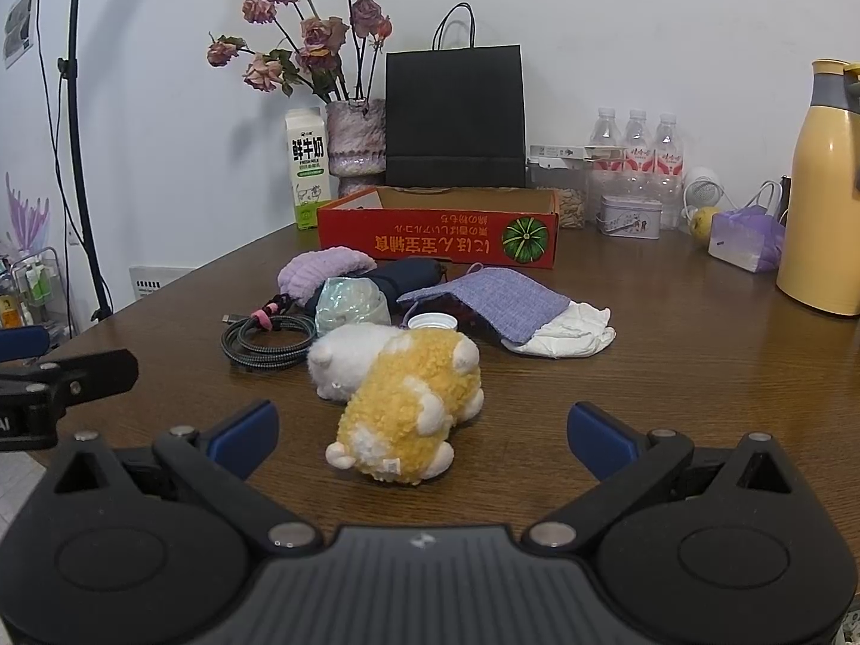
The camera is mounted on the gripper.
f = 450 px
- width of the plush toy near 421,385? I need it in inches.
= 2.1
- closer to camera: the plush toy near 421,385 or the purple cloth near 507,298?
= plush toy
